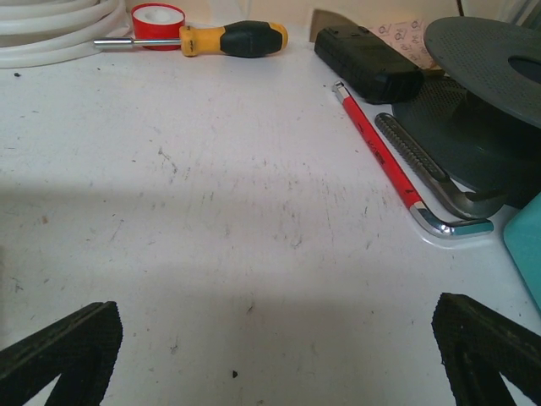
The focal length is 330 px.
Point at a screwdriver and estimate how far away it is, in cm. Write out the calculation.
Position in the image: (243, 38)
Endpoints: (95, 38), (287, 38)
Apparent size = 287 - 95 = 192 px
Physical size ≈ 18.4 cm
Distance from the camera = focal length * physical size / apparent size = 330 * 18.4 / 192 = 31.6 cm
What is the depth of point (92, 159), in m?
0.217
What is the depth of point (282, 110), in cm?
29.0
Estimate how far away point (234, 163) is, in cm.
23.6
